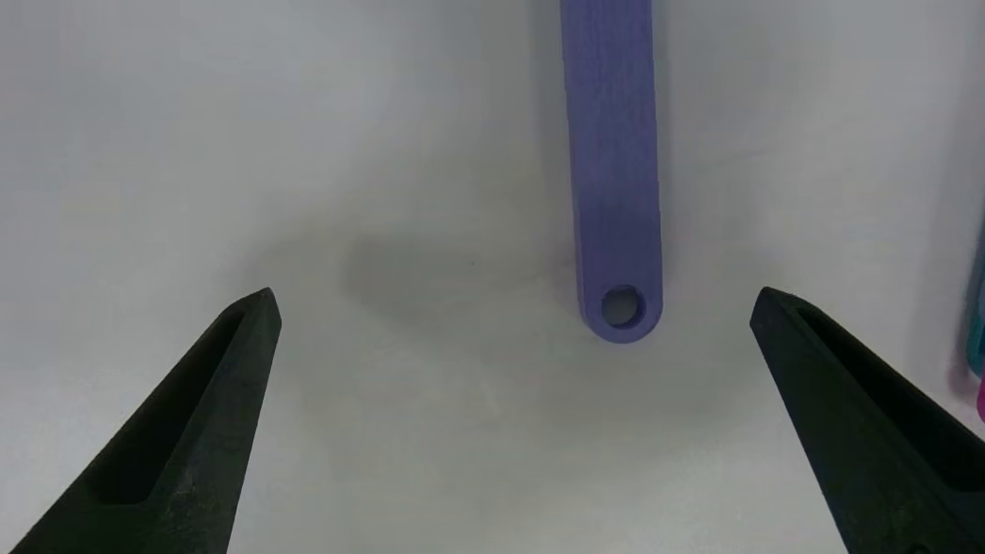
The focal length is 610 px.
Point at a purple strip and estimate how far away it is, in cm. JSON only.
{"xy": [617, 210], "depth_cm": 13.4}
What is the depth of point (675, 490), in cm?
15.1
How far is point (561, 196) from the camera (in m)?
0.138
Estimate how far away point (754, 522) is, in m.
0.152
